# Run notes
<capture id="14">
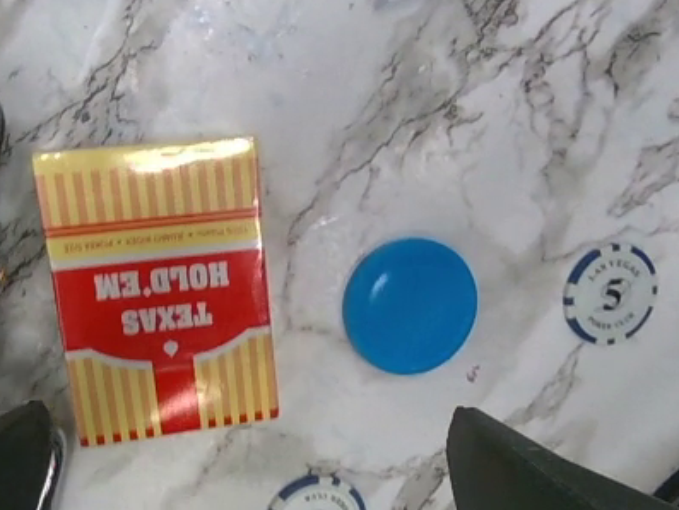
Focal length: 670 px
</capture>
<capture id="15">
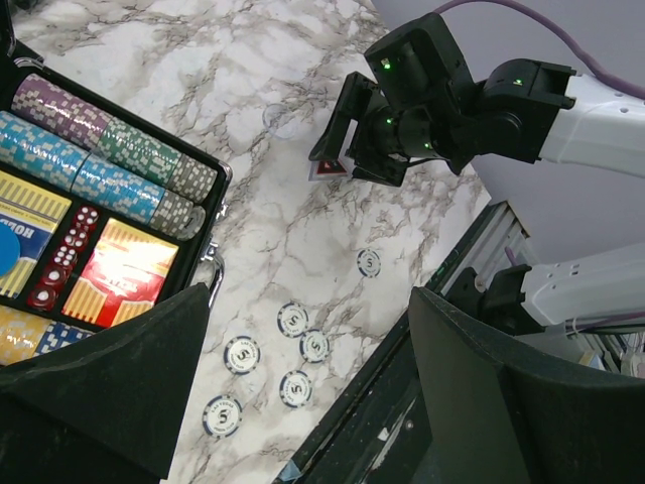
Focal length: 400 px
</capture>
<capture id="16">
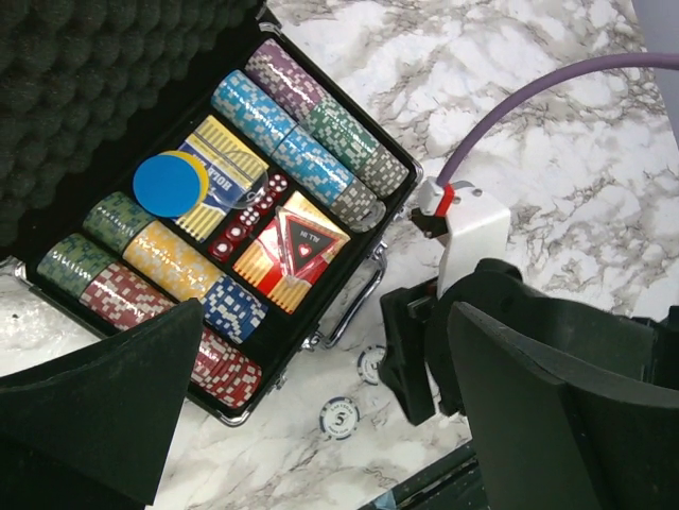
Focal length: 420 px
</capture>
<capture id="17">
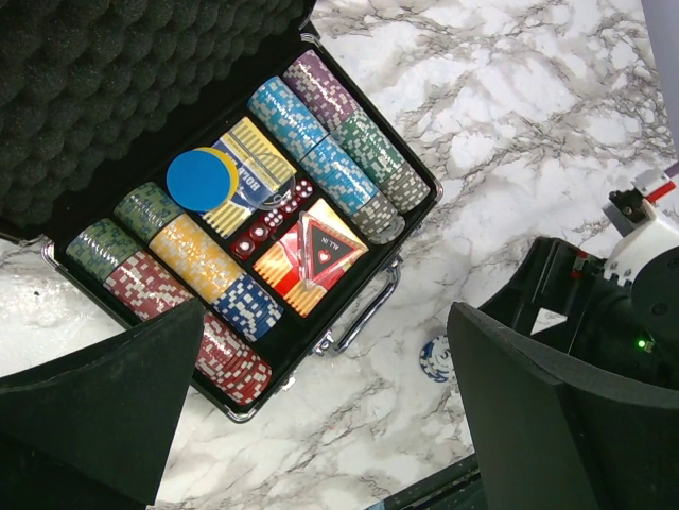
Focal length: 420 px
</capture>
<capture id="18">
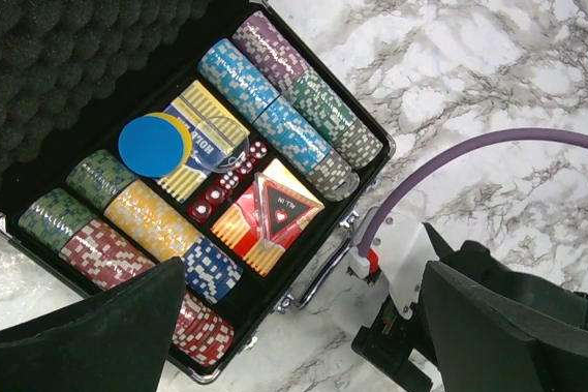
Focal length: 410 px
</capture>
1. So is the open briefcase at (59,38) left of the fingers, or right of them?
left
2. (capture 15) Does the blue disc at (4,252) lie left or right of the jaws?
left
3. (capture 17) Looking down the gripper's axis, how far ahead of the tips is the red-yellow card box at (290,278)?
14 cm
